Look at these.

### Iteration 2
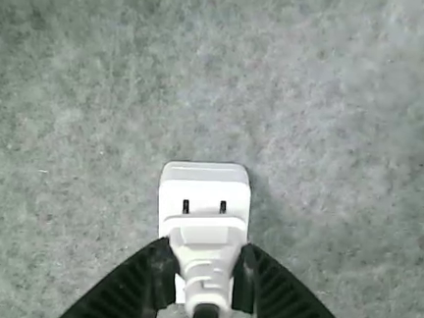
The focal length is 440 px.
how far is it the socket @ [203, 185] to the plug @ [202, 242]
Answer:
Approx. 2.1 centimetres.

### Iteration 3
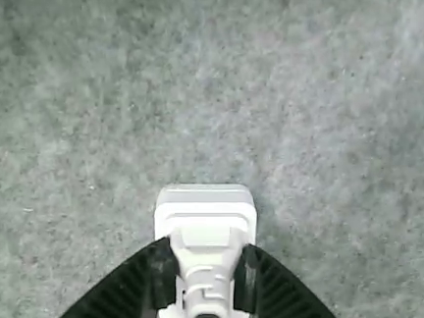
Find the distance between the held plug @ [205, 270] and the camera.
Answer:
Approx. 12.0 centimetres.
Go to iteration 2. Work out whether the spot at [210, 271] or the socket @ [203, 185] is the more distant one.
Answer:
The socket @ [203, 185].

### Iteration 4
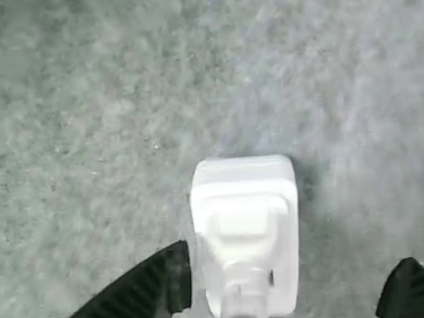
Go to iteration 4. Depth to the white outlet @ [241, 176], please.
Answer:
Approx. 12.7 centimetres.
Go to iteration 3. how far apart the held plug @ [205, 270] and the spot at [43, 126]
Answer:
Approx. 6.5 centimetres.
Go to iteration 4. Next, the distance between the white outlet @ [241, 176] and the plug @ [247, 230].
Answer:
Approx. 1.6 centimetres.
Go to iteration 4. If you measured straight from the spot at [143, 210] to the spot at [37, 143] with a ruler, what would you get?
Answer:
Approx. 4.1 centimetres.
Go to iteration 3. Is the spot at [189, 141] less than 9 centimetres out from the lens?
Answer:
No.
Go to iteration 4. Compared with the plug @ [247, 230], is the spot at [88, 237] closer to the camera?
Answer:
No.
